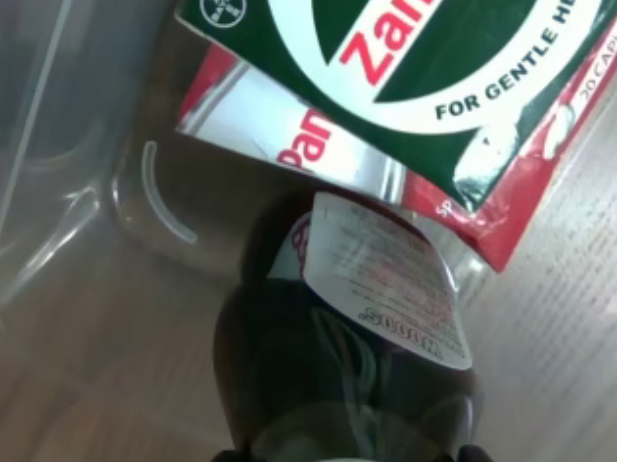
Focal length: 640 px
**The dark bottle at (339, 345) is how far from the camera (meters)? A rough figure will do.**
The depth is 0.10 m.

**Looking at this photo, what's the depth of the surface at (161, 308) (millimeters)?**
It's roughly 198 mm from the lens.

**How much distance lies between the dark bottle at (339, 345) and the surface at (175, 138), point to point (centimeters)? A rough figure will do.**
Roughly 10 cm.

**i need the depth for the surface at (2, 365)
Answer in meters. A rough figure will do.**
0.21 m, roughly.

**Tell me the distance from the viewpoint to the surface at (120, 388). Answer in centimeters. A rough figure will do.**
The surface at (120, 388) sits about 21 cm away.

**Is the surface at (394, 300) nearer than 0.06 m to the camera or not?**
No.

